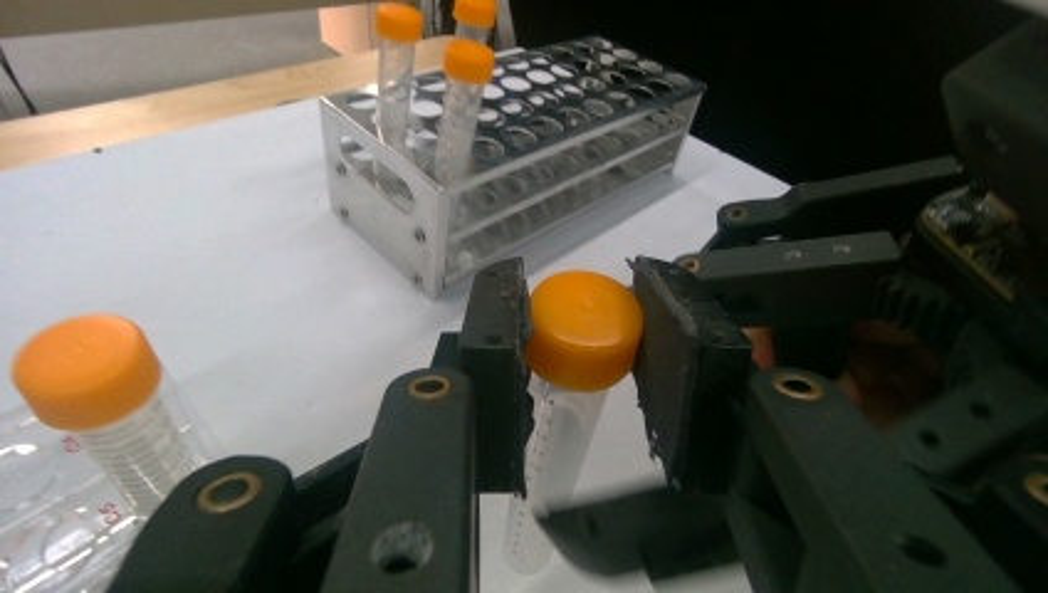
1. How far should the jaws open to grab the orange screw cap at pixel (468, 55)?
roughly 0.019m
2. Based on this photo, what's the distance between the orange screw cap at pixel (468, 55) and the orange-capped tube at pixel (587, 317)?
roughly 0.163m
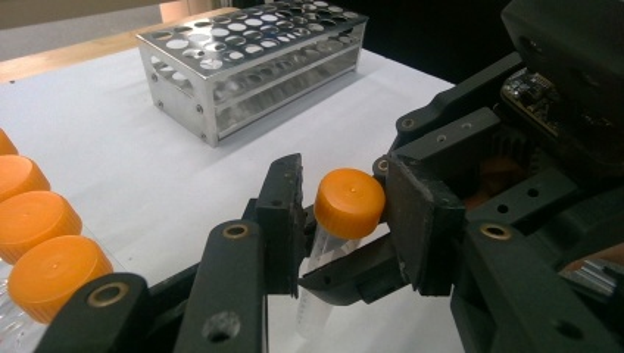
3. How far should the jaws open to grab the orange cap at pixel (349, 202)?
roughly 0.019m
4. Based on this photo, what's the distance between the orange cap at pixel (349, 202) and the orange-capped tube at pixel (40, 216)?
roughly 0.090m
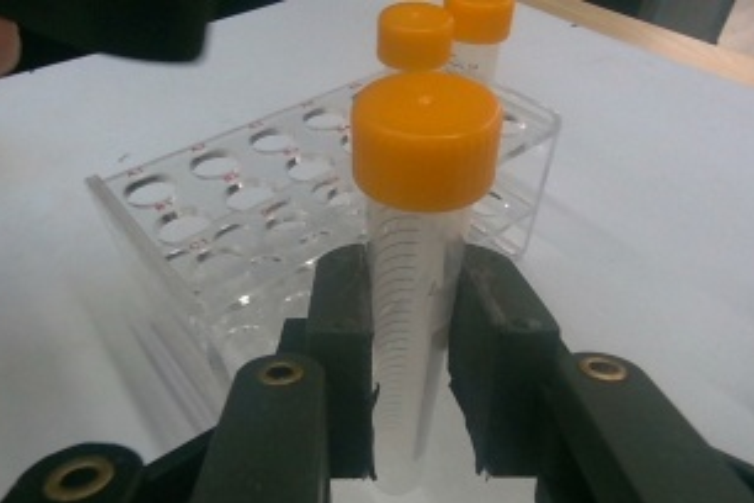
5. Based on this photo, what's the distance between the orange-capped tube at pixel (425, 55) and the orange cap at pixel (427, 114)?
roughly 0.090m
